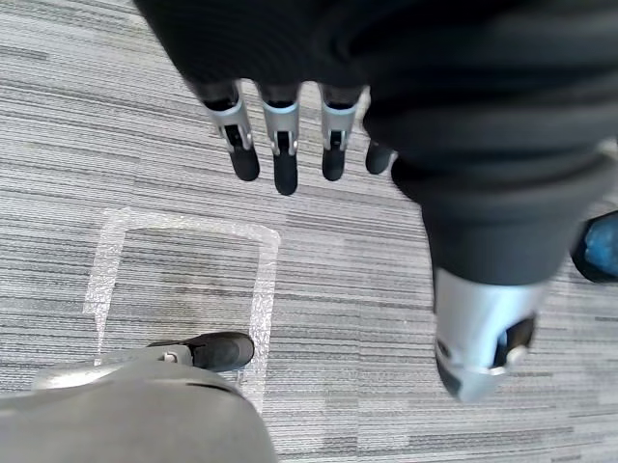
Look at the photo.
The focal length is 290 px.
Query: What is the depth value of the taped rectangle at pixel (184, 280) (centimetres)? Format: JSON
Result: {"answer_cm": 55.3}
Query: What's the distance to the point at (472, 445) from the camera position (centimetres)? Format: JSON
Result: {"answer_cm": 62.7}
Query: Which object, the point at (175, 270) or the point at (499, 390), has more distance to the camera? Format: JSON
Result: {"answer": "point at (499, 390)"}
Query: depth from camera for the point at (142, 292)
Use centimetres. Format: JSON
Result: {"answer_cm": 53.3}
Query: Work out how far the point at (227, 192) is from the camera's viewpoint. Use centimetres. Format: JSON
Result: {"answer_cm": 60.2}
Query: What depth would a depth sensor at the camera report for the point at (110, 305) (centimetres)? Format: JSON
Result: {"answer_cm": 51.8}
